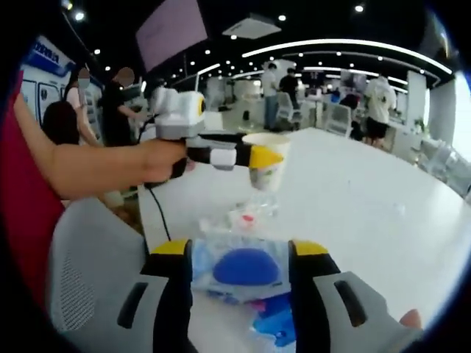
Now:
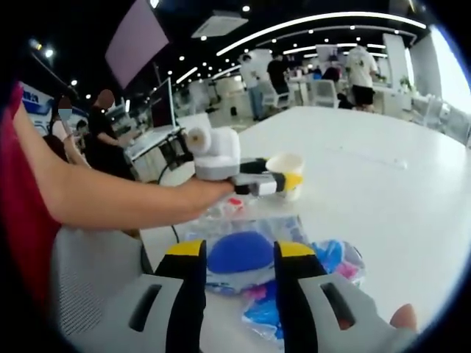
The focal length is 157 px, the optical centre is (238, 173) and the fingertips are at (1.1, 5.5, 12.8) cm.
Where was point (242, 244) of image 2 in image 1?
[249, 260]
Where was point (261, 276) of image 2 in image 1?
[264, 291]
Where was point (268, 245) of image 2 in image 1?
[274, 265]
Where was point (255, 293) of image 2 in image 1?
[258, 307]
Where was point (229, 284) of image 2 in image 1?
[234, 294]
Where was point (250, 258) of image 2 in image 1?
[255, 274]
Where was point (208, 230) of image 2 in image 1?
[218, 240]
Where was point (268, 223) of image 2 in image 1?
[275, 245]
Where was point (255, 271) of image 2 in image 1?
[258, 286]
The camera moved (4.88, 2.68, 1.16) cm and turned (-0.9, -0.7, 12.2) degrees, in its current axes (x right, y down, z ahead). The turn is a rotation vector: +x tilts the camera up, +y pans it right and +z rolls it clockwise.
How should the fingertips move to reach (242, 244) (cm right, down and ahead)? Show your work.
In image 1: (249, 260)
Lens distortion: too large to triangulate
Depth ≈ 23.4 cm
Right of the camera ≈ 0.6 cm
Down from the camera ≈ 11.5 cm
Offset = (right, down, depth) - fingertips = (0.6, 11.5, 23.4) - (1.1, 5.5, 12.8) = (-0.5, 6.0, 10.6) cm
Would the fingertips close on that exact spot? no
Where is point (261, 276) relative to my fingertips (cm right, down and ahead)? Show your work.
In image 1: (264, 291)
Lens distortion: too large to triangulate
Depth ≈ 18.1 cm
Right of the camera ≈ 3.2 cm
Down from the camera ≈ 14.2 cm
Offset = (right, down, depth) - fingertips = (3.2, 14.2, 18.1) - (1.1, 5.5, 12.8) = (2.1, 8.7, 5.3) cm
Would the fingertips close on that exact spot? no
